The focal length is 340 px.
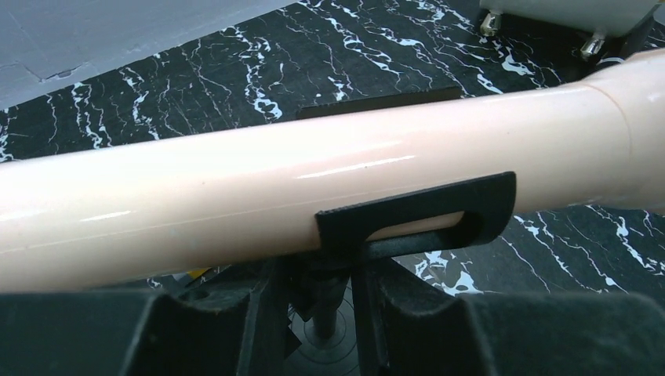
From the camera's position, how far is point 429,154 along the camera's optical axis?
75 mm

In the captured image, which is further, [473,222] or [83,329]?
[473,222]

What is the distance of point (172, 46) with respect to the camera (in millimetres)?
470

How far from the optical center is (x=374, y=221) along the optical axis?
0.247ft

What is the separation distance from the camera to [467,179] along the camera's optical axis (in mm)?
75

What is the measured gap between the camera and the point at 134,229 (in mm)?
72

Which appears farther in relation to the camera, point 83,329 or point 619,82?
point 619,82

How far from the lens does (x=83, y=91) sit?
0.43 metres

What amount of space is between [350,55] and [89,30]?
13.15 inches

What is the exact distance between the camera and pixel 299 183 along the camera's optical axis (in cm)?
7.4

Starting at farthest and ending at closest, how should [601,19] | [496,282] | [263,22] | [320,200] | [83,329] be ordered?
[263,22]
[601,19]
[496,282]
[320,200]
[83,329]

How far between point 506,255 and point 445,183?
10.58 inches

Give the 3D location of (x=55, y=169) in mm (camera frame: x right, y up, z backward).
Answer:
(-61, 5, -75)

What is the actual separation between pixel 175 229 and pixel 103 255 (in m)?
0.02

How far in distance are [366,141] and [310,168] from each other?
14 mm

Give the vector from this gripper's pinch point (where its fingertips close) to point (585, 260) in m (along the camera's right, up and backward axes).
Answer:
(0.231, -0.043, -0.146)

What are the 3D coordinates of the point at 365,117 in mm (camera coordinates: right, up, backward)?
(9, 18, -82)

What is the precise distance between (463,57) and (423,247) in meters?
0.43

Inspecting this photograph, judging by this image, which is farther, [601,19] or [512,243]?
[601,19]

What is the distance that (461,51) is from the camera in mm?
449

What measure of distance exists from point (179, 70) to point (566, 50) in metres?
0.51

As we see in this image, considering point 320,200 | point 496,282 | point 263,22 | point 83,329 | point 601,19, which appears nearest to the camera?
point 83,329

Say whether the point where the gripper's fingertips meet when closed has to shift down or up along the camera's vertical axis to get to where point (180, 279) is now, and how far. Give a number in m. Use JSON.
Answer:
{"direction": "down", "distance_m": 0.058}

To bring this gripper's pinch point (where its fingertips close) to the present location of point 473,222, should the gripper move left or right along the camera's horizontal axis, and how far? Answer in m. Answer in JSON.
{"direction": "right", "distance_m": 0.037}

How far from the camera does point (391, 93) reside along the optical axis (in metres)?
0.41

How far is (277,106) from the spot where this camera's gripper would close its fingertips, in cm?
28.6

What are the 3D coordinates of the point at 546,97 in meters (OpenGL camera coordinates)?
(0.056, 0.024, -0.085)
